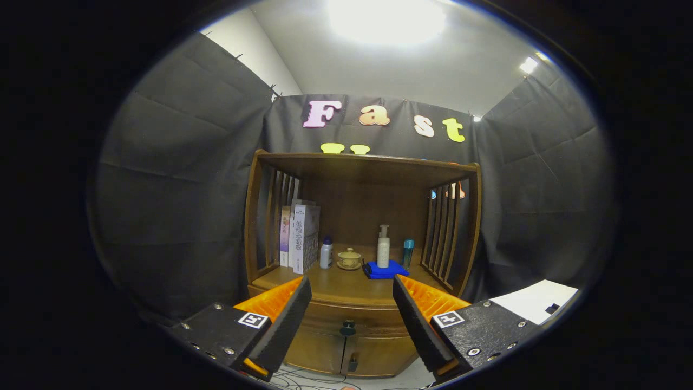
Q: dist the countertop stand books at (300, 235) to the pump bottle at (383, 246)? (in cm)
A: Close to 28.7 cm.
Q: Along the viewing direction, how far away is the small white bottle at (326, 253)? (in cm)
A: Close to 56.9 cm.
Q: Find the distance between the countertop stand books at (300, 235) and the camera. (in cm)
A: It's roughly 50.1 cm from the lens.
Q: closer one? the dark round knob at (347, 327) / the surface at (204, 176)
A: The dark round knob at (347, 327) sits closer.
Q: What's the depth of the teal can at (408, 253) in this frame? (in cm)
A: Approximately 57.7 cm.
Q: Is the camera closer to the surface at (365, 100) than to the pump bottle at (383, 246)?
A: no
